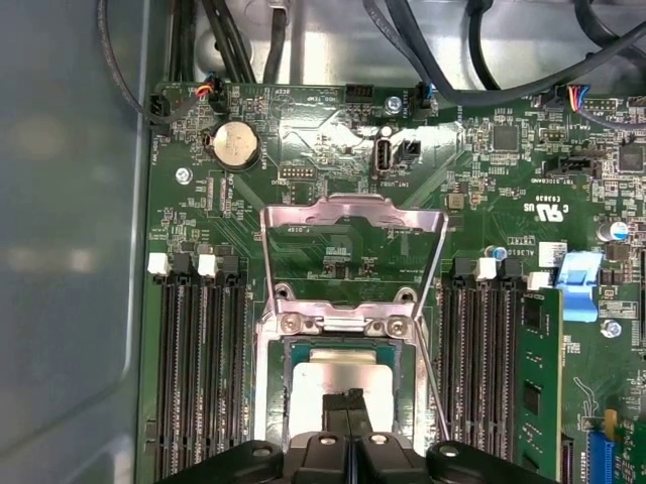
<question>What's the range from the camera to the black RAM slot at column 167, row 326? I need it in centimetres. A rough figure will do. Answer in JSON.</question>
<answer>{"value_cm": 18}</answer>
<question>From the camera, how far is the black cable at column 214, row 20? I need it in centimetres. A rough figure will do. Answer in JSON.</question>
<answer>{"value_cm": 19}</answer>
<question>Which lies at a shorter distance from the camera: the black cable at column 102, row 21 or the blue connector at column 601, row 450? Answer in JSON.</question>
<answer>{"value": "black cable"}</answer>
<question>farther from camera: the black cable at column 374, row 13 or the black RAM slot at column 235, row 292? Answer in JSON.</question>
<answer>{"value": "black RAM slot"}</answer>
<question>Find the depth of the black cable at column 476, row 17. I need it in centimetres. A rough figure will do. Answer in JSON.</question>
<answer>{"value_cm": 19}</answer>
